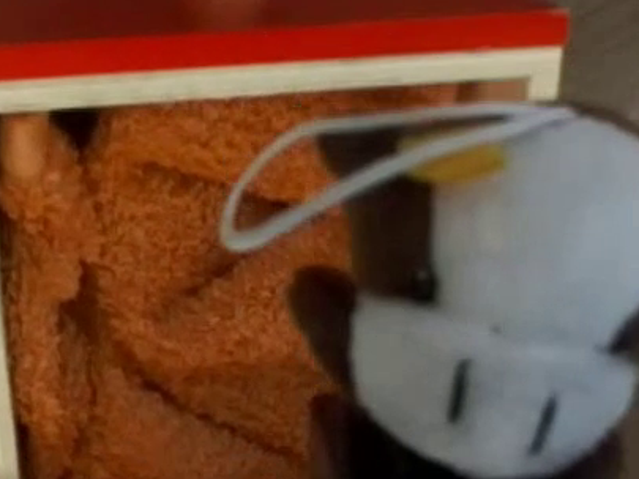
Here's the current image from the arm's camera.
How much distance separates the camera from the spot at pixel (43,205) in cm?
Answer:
21.9
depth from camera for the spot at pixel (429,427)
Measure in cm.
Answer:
14.0
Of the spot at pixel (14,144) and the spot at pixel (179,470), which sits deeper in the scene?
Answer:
spot at pixel (179,470)
